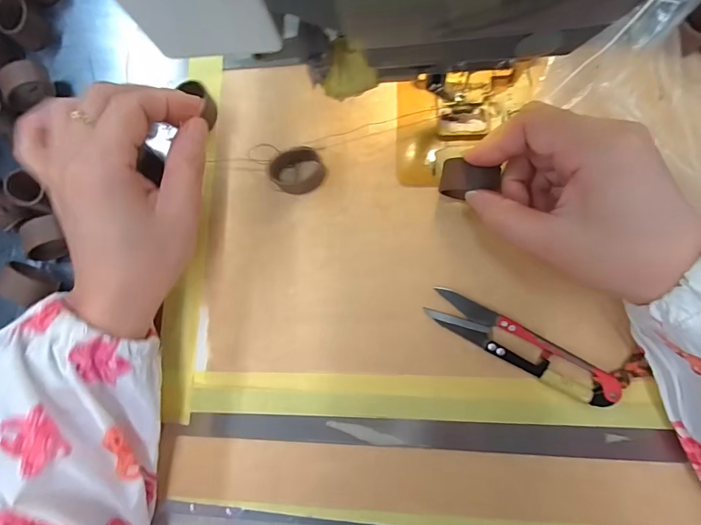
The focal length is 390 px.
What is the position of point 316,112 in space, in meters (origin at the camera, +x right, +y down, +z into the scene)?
(-0.022, -0.098, 0.250)

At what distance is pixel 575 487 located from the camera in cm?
20.4

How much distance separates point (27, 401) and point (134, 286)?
64 mm

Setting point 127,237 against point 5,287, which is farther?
point 5,287

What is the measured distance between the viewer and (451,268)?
22.5cm

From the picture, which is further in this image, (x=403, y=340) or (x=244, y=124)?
(x=244, y=124)

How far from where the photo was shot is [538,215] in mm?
180

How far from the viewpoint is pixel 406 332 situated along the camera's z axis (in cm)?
22.6

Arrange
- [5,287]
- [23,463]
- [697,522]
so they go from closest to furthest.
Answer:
[23,463] < [697,522] < [5,287]

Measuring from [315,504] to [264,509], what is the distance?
30 mm

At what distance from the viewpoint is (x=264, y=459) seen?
0.224 meters

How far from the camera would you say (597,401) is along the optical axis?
201mm

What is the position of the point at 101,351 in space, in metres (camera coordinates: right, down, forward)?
(-0.117, 0.042, 0.181)

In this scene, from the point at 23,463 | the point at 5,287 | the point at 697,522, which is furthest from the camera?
the point at 5,287

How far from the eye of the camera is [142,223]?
0.597 ft

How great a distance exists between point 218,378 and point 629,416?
0.230 m

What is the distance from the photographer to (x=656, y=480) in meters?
0.200

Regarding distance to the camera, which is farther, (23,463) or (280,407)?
(280,407)

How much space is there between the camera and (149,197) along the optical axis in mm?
189

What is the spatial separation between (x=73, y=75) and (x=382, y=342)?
299 millimetres

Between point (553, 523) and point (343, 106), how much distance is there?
0.267 meters

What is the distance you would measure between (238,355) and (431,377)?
0.116 m

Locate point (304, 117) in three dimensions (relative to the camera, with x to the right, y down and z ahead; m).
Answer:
(-0.030, -0.094, 0.251)
